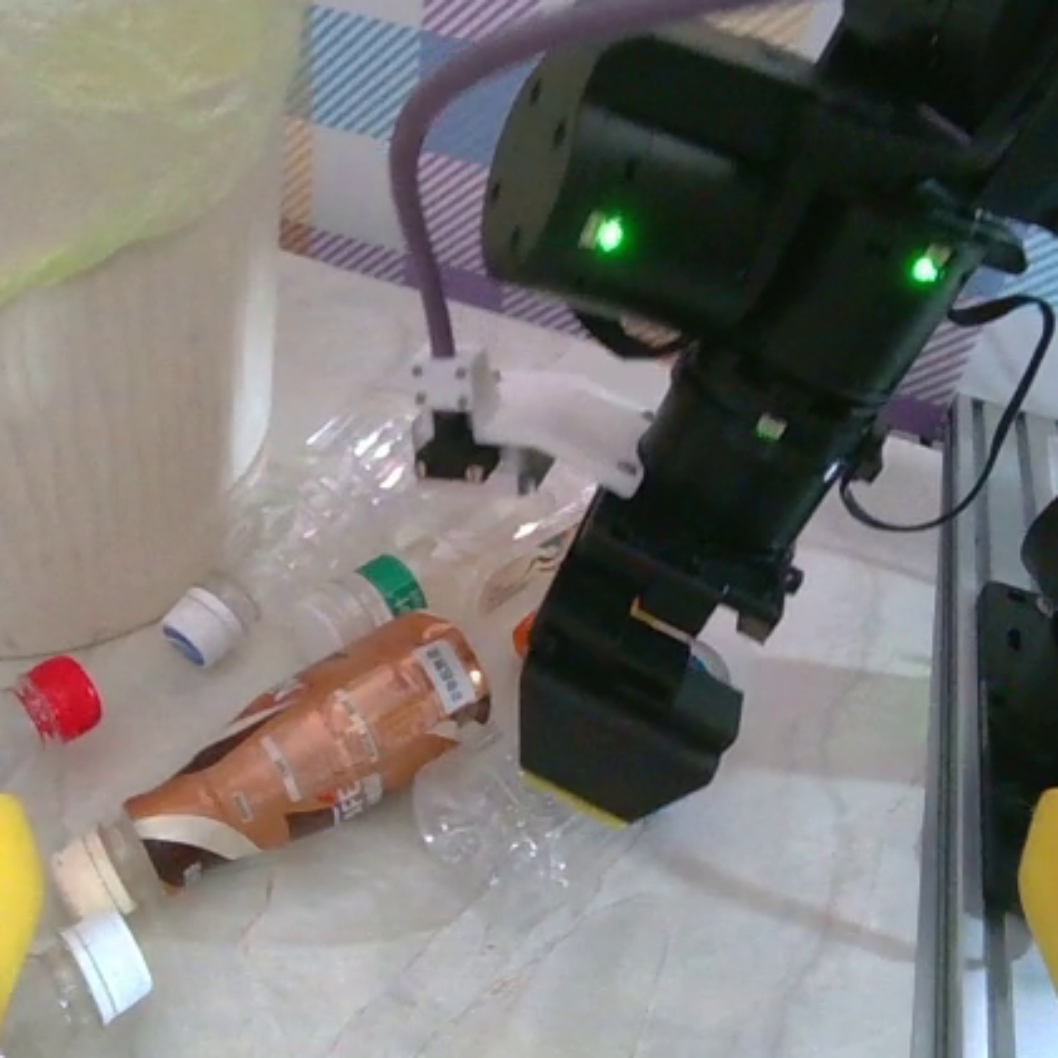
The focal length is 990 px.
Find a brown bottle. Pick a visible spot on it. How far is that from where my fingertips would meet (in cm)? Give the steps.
Where the fingertips would meet: at (529, 846), depth ≈ 9.3 cm
Brown bottle: at (338, 740), depth ≈ 35.6 cm
Forward = object depth - fingertip depth = 35.6 - 9.3 = 26.3 cm
Right of the fingertips ≈ -6.7 cm
Down from the fingertips ≈ 6.1 cm
Straight-line distance = sqrt(forward^2 + right^2 + down^2) = sqrt(26.3^2 + (-6.7)^2 + 6.1^2) = 27.8 cm
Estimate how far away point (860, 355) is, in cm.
24.7
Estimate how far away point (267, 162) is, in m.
0.362
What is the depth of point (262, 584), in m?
0.474
